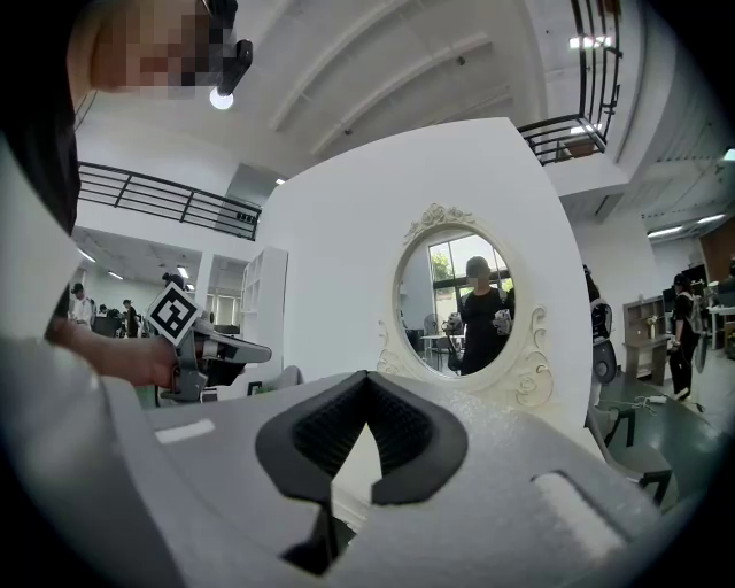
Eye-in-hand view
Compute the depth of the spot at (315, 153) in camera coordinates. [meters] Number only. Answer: 4.231
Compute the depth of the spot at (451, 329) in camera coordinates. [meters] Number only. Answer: 0.569
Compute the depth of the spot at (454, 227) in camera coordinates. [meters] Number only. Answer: 0.590
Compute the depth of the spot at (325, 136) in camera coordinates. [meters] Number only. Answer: 3.724
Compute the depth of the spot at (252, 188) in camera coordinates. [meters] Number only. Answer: 3.662
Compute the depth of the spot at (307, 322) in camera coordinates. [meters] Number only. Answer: 1.210
